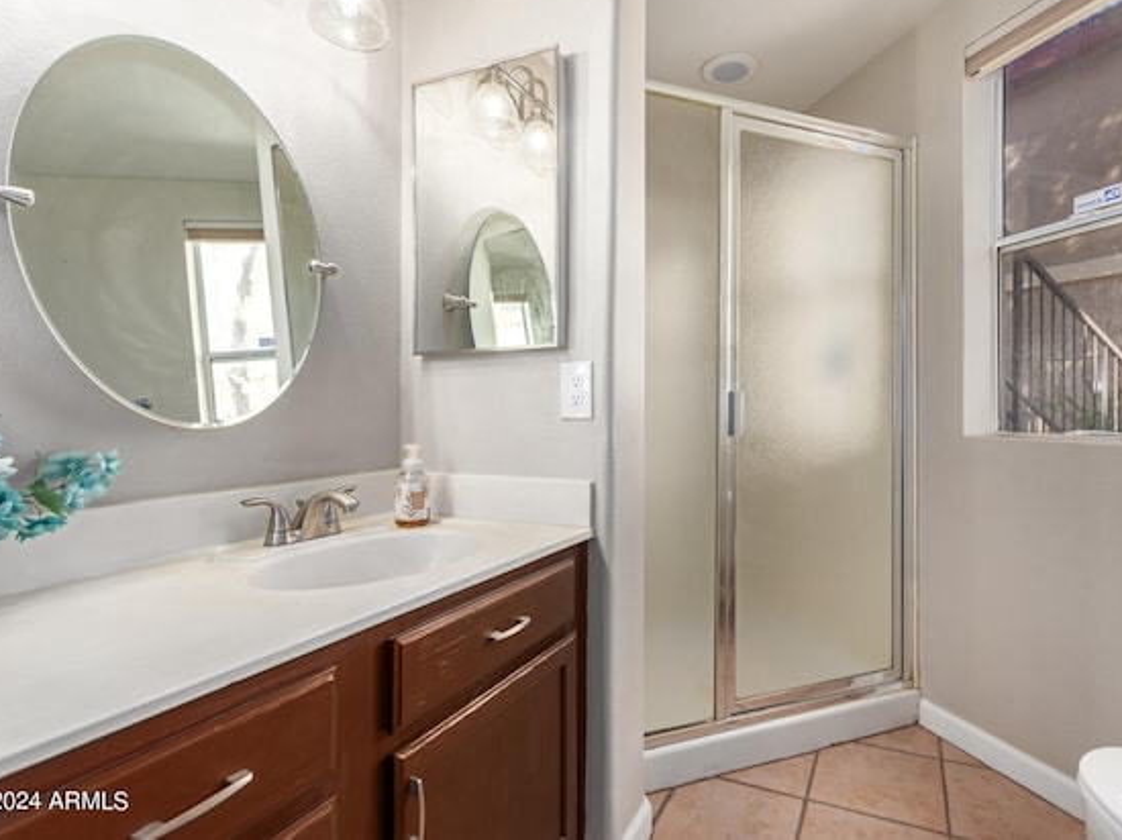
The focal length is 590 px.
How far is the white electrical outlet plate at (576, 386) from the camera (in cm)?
135.1
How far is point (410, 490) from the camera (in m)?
1.338
